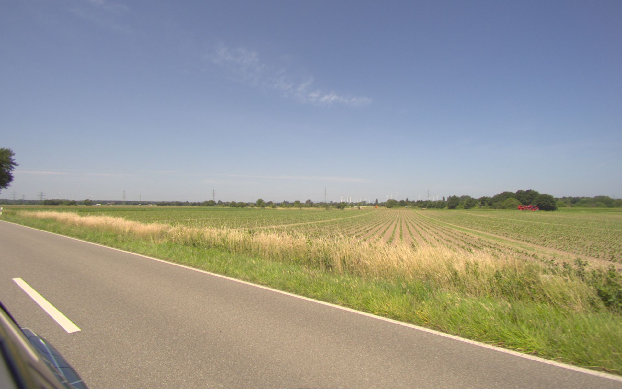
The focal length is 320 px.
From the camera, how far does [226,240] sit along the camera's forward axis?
35.0 feet

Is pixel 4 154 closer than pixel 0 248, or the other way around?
pixel 0 248

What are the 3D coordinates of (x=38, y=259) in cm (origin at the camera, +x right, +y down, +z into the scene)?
(-701, 169, 846)

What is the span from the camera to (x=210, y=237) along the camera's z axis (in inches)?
424

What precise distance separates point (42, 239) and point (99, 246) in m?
4.57

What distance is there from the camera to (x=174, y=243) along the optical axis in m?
12.0

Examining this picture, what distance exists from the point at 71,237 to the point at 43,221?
11010 millimetres

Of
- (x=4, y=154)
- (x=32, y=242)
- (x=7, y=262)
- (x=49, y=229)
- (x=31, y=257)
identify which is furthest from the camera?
(x=4, y=154)

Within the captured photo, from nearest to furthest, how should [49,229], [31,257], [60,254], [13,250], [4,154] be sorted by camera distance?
[31,257] → [60,254] → [13,250] → [49,229] → [4,154]

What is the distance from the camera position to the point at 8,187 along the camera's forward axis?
195ft

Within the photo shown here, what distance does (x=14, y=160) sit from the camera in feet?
205

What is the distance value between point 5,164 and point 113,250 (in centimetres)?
6905

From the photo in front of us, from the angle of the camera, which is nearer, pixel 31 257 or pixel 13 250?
pixel 31 257

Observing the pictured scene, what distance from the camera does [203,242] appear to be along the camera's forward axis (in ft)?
36.5

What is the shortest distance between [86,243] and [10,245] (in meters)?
2.22

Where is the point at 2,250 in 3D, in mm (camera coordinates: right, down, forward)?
(-9546, 1743, 10153)

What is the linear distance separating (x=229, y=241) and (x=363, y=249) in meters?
6.47

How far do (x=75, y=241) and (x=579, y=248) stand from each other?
2543 centimetres

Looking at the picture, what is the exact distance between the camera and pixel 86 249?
35.2 ft

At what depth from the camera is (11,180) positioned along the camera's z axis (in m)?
62.2

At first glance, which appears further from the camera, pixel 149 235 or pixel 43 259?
pixel 149 235

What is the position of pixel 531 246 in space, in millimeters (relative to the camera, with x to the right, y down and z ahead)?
(13643, 3133, 19586)

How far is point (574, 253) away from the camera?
1680cm
